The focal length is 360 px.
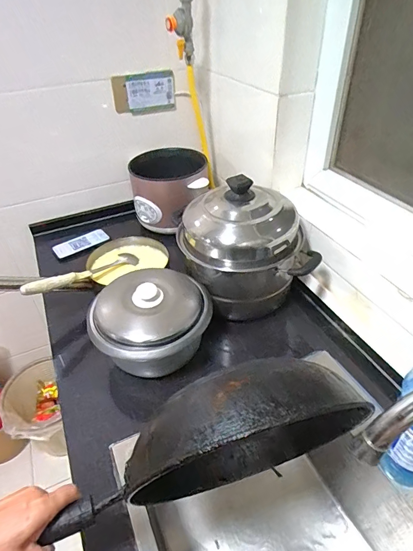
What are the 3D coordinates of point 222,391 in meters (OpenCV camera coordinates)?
(0.016, 0.119, 0.374)

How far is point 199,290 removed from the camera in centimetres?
71.7

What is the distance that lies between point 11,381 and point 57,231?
1.795 feet

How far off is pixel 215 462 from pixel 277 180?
62.4 cm

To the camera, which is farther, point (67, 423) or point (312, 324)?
point (312, 324)

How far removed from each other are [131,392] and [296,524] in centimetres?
39.1

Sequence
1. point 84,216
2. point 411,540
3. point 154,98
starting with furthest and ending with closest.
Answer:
point 84,216 → point 154,98 → point 411,540

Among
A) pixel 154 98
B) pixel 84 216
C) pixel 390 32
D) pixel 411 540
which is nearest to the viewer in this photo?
pixel 411 540

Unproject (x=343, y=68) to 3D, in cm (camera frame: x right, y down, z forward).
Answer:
(26.8, -40.5, 71.4)

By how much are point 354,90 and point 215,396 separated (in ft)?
2.231

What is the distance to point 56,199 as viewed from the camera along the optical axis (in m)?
1.086

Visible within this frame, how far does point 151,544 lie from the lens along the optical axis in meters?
0.494

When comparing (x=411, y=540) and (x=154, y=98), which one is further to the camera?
(x=154, y=98)

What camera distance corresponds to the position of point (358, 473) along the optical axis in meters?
0.697

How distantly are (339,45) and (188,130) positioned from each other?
0.560 metres

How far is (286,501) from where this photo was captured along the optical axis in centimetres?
71.1

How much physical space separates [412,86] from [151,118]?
27.36 inches

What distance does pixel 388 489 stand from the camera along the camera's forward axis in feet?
2.133

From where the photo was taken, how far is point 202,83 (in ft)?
3.325

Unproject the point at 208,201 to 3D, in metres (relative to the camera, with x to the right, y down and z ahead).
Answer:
(0.004, -0.153, 0.748)

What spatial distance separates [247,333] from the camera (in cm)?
82.4

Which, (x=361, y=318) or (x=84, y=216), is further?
(x=84, y=216)

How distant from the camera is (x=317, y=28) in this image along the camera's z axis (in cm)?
72.8
